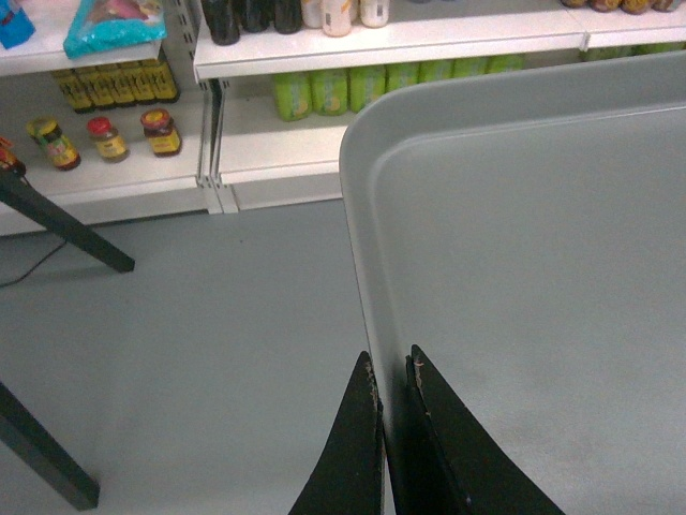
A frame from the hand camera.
The spot at pixel (505,151) and the spot at pixel (426,374): which one is nearer to the camera?

The spot at pixel (426,374), I think.

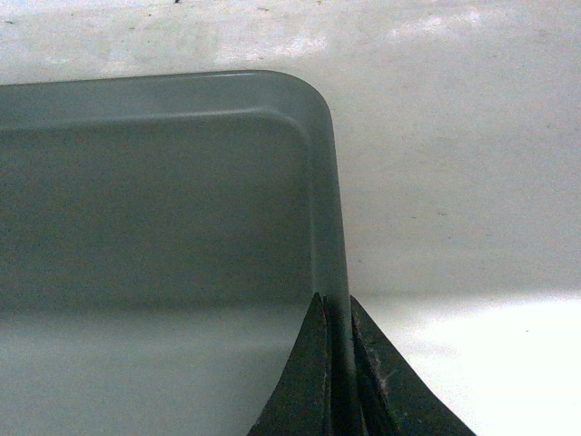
The spot at pixel (449,253) and the spot at pixel (228,361): which one is nearer to the camera?

The spot at pixel (228,361), I think.

